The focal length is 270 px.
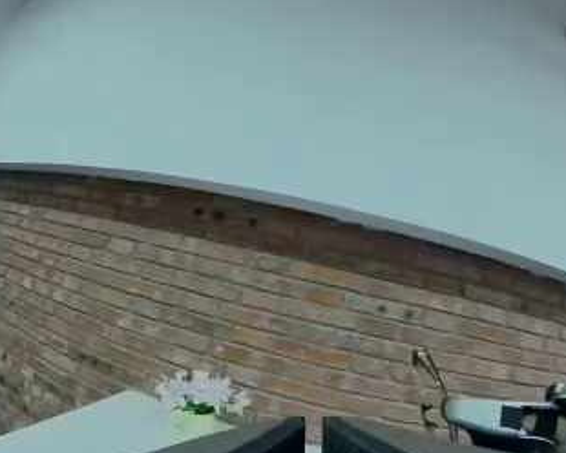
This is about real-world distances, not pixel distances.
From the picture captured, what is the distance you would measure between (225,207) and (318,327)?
1.569 feet

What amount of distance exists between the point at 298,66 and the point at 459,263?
813 mm

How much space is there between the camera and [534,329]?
0.66m

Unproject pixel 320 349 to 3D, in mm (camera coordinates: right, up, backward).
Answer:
(105, -349, -723)

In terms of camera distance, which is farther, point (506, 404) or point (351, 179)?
point (351, 179)

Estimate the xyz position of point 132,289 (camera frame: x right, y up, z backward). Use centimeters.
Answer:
(-50.3, -19.2, -84.4)

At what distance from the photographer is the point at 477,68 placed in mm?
831

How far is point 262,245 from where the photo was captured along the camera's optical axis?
842mm

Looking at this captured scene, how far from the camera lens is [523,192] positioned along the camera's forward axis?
675 millimetres

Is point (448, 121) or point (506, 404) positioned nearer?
point (506, 404)

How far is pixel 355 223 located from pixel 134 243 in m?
0.73

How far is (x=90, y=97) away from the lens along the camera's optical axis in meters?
0.97

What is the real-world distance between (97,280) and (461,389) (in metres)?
1.25

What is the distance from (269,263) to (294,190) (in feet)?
0.77

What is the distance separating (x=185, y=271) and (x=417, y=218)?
0.70 meters

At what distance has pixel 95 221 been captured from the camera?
3.099 ft

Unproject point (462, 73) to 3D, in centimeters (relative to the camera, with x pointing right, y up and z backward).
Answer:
(60.5, 56.2, -82.5)

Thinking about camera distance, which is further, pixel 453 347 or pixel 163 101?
pixel 163 101

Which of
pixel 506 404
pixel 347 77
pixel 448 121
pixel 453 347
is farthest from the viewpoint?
pixel 347 77

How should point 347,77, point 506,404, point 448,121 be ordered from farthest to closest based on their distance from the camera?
point 347,77 → point 448,121 → point 506,404

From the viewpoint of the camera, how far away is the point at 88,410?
0.53 meters

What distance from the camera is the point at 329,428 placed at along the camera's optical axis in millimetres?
86

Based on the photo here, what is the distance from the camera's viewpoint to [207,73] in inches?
35.79
